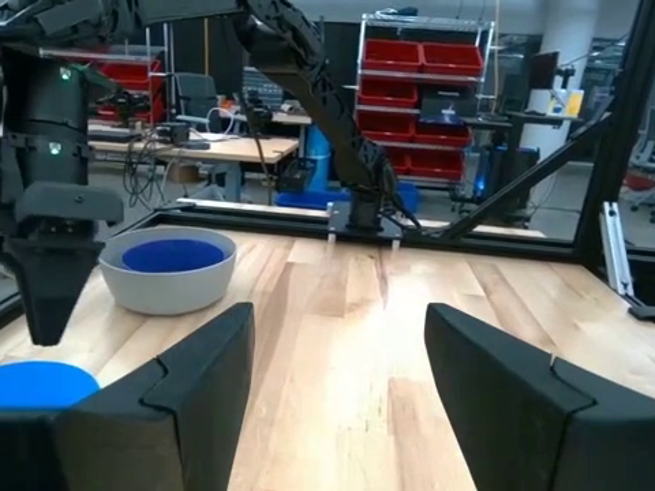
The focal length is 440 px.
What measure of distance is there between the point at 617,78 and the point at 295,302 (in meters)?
0.610

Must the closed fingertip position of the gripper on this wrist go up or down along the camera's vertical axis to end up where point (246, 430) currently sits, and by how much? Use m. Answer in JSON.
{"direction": "down", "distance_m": 0.120}

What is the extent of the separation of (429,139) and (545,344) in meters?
3.913

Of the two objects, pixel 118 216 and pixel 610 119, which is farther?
pixel 610 119

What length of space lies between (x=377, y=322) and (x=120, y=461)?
47.5 cm

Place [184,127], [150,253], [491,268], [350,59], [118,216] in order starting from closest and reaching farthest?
[118,216], [150,253], [491,268], [184,127], [350,59]

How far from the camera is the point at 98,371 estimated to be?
0.376 meters

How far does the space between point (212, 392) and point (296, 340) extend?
391mm

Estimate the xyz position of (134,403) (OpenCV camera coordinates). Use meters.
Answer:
(-0.027, 0.022, 0.060)

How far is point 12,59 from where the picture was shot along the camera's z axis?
0.294m

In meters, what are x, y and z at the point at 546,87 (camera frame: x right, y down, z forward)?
(1.707, -1.232, 3.547)

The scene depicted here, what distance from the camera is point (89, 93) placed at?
1.110ft

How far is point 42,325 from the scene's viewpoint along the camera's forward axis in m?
0.285

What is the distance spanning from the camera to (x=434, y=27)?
12.882 ft

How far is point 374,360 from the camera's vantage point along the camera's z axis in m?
0.436

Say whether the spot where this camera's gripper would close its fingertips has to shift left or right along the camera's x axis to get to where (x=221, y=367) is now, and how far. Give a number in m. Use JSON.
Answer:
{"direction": "left", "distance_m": 0.023}

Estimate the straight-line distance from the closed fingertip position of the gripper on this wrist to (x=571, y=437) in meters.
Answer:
0.058

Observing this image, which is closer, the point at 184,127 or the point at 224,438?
the point at 224,438

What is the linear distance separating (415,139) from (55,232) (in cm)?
415.8

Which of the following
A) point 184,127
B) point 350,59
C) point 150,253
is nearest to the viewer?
point 150,253

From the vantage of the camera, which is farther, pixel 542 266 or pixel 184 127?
pixel 184 127

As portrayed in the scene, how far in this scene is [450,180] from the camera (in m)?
4.508

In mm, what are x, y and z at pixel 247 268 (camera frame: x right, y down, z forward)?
(-114, 32, 620)

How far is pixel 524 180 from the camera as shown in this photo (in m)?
0.767

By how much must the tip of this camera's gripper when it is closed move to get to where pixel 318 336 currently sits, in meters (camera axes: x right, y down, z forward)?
(-0.014, 0.076, 0.357)

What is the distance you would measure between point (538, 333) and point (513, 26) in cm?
423.9

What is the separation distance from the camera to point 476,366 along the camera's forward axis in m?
0.083
